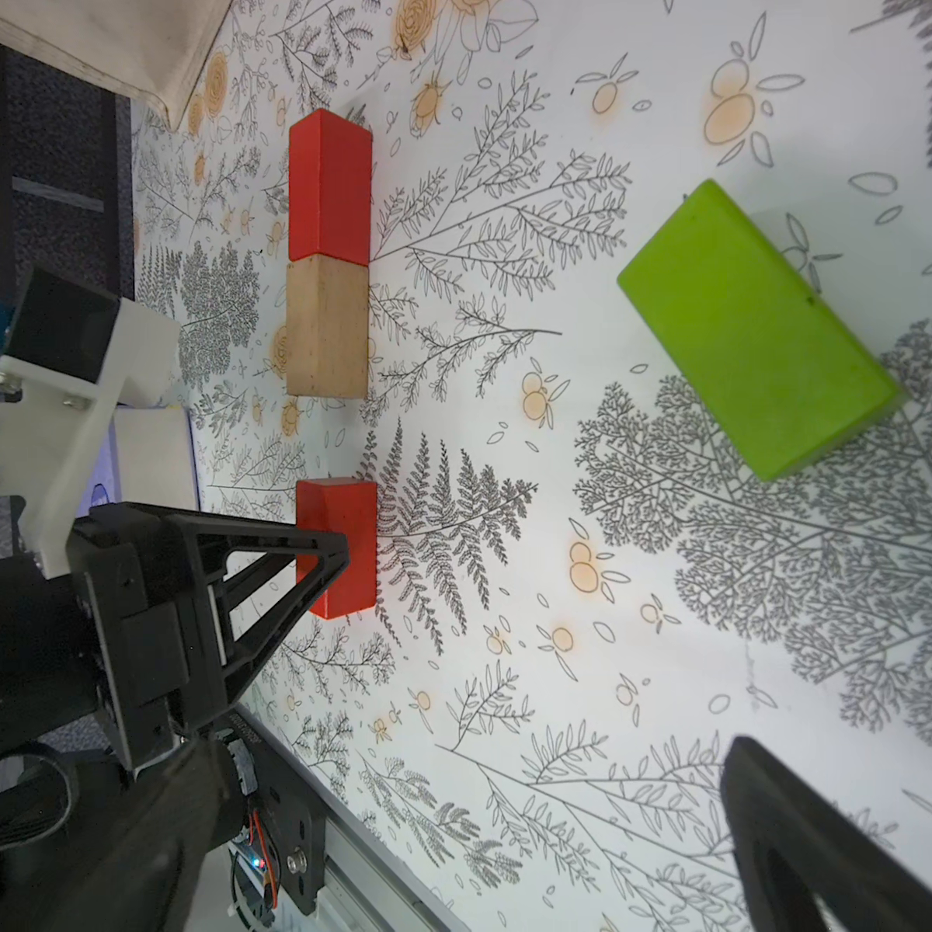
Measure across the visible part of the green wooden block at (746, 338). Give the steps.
True size ≈ 6.2 cm
Opposite edges: (655, 235), (840, 444)
Size in pixels = √((840 − 655)² + (444 − 235)²) = 279 px
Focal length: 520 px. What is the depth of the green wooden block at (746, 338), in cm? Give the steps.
Distance from the camera = focal length × true size ÷ size in pixels = 520 × 6.2 ÷ 279 = 11.6 cm
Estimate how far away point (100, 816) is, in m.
0.074
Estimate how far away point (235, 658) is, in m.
0.195
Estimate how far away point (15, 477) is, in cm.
17.3
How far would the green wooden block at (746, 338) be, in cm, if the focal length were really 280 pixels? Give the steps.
Distance from the camera = focal length × true size ÷ size in pixels = 280 × 6.2 ÷ 279 = 6.2 cm
